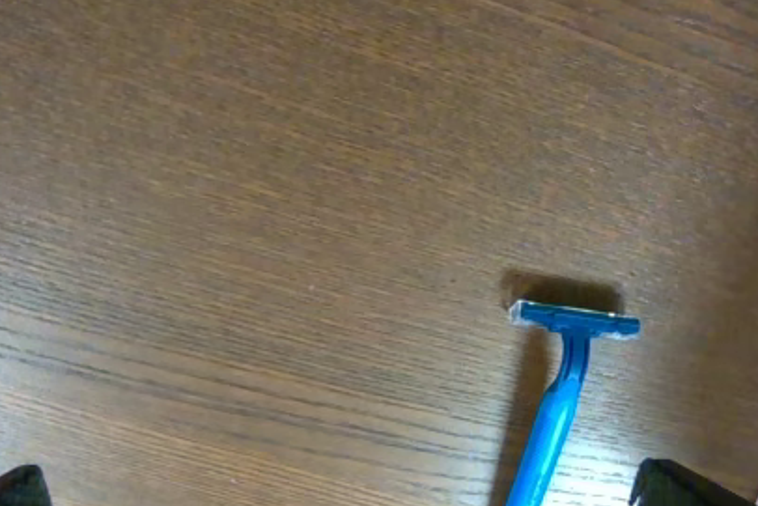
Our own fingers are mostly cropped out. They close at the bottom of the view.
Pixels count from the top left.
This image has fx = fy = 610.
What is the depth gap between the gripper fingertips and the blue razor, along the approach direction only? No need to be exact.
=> 11 cm.
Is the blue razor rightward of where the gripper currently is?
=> Yes.
